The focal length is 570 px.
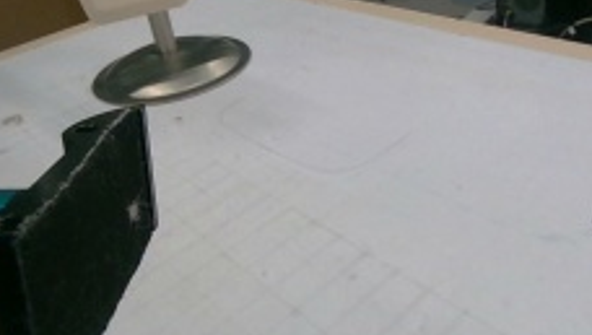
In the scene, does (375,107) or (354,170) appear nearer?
(354,170)

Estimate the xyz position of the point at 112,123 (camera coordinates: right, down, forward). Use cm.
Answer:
(-2.8, -0.7, 8.8)

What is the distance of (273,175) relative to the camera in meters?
0.356

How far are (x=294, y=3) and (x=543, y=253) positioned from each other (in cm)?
45.8

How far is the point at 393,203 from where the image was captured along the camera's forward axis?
1.037ft

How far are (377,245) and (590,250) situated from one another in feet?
0.329

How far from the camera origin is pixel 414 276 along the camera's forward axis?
0.270 meters

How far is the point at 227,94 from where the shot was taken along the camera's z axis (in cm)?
46.6

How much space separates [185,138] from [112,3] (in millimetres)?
140

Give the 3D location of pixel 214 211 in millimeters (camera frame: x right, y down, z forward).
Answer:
(-47, 25, 336)

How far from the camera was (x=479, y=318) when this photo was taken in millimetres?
245

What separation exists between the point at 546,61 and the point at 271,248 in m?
0.276

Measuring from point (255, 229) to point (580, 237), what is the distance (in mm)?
165

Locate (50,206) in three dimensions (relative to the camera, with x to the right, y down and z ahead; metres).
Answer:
(-0.030, 0.005, 0.070)

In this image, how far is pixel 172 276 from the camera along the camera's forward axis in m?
0.296

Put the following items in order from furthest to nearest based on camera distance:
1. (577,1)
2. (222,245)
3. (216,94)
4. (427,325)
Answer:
(577,1) → (216,94) → (222,245) → (427,325)

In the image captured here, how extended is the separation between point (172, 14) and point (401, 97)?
1.235 feet

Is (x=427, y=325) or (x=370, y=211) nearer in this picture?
(x=427, y=325)

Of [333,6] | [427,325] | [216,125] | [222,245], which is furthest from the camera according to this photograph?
[333,6]

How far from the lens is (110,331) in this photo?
27.2 centimetres

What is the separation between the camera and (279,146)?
0.385 metres

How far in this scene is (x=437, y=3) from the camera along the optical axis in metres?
2.434

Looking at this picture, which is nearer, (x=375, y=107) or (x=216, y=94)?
(x=375, y=107)
